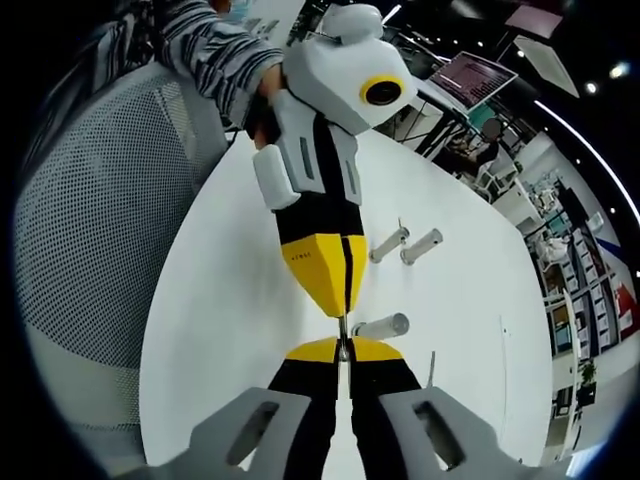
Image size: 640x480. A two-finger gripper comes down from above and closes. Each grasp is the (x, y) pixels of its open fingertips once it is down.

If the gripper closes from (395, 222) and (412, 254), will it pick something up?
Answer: No

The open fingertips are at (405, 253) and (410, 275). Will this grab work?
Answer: No

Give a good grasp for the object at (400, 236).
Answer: [[372, 243], [405, 248]]

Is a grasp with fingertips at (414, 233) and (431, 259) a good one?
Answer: Yes

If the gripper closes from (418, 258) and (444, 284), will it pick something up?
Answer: No

